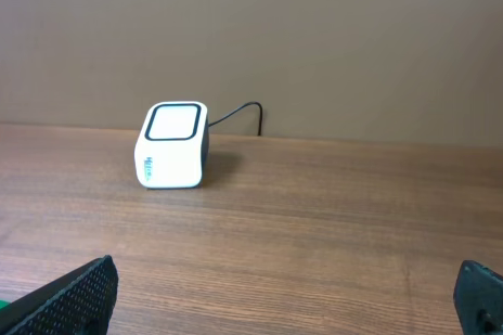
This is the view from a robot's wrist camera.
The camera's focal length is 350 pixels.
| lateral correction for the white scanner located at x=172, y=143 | Left |
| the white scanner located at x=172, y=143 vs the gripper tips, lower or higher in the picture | Higher |
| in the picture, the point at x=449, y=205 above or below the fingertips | Above |
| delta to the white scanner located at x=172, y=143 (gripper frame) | 15.4 cm left, 12.0 cm down, 35.9 cm forward |
